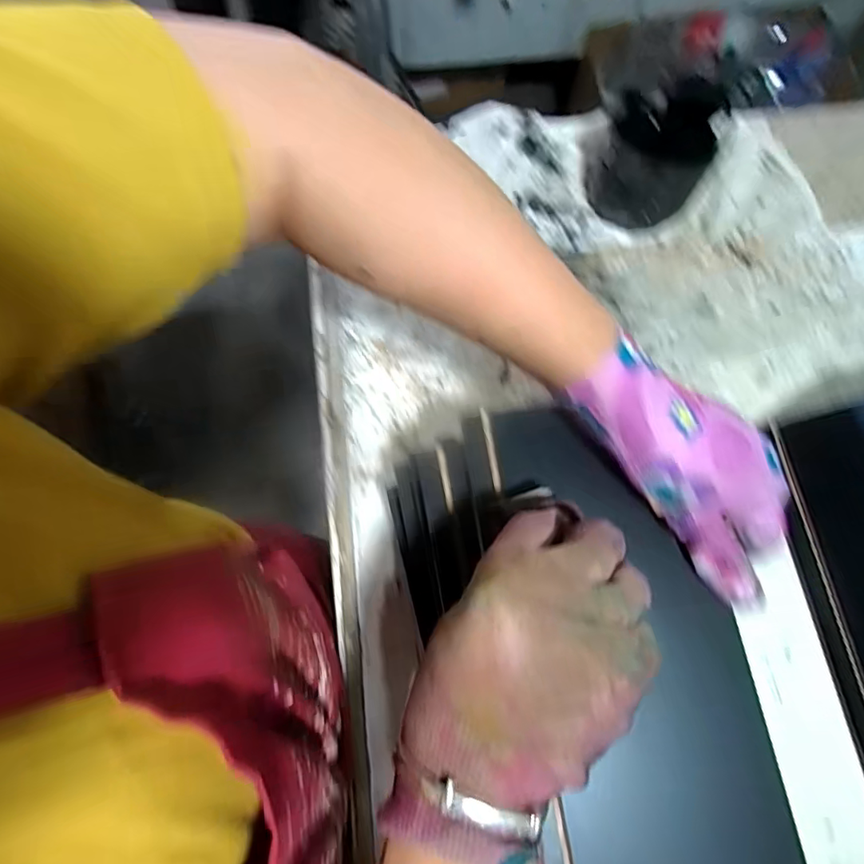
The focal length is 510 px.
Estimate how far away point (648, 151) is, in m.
0.433
